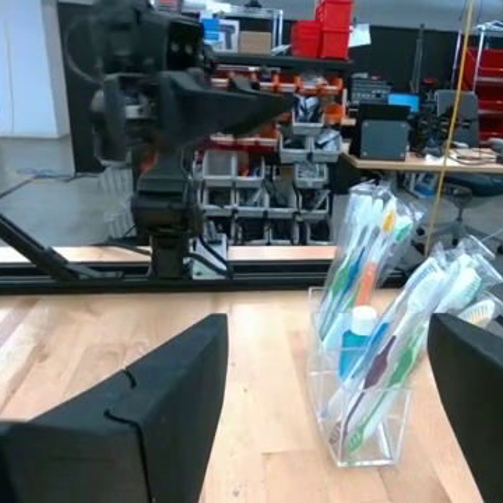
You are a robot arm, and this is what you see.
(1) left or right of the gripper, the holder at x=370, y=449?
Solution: From what I can see, right.
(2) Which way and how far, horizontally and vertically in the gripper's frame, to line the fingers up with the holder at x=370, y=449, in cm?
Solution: Move the gripper 6.3 cm right and 23.3 cm down.
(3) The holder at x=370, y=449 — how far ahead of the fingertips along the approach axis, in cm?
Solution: That'd be 20.3 cm.
